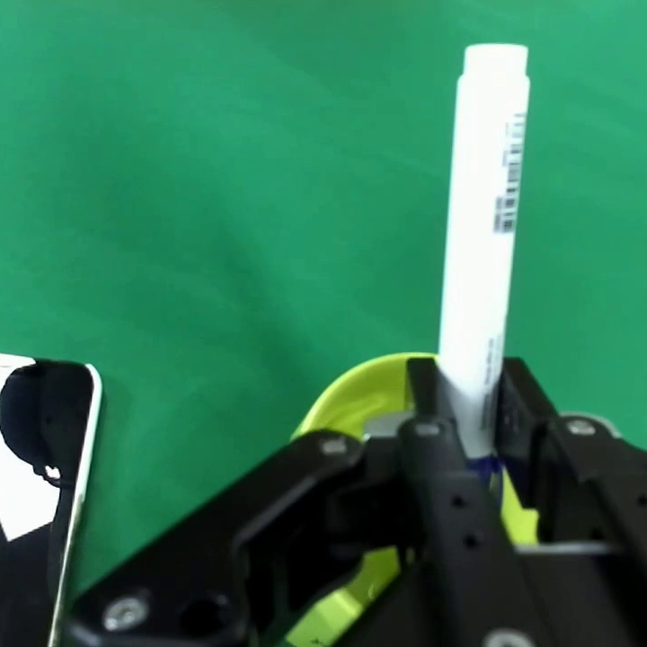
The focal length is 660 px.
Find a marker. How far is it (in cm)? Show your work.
Location: (493, 86)
Endpoints: (445, 256), (511, 262)
Size in the image = sqrt((511 - 445)**2 + (262 - 256)**2) = 66 px
Physical size ~ 1.5 cm
Depth = focal length * physical size / size in the image = 660 * 1.5 / 66 = 15.0 cm
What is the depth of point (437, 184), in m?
0.375
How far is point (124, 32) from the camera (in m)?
0.358
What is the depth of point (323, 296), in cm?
31.6
